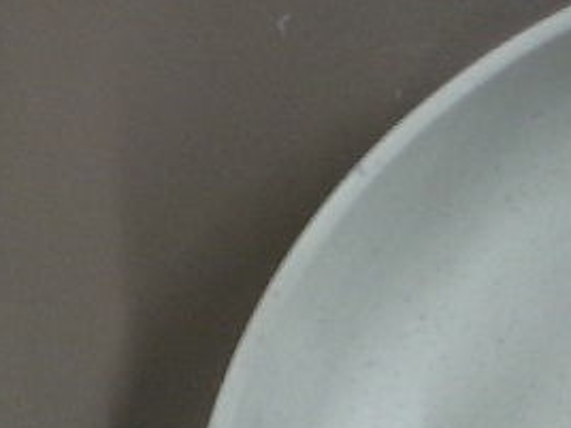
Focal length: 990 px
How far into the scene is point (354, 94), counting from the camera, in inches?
About 7.0 inches.
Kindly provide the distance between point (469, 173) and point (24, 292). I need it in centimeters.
About 7.9 centimeters.
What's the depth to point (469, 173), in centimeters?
About 17.5 centimeters.
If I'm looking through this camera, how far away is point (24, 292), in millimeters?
About 171 millimeters.
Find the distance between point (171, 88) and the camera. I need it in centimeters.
About 17.2 centimeters.
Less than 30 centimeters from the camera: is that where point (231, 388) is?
Yes.
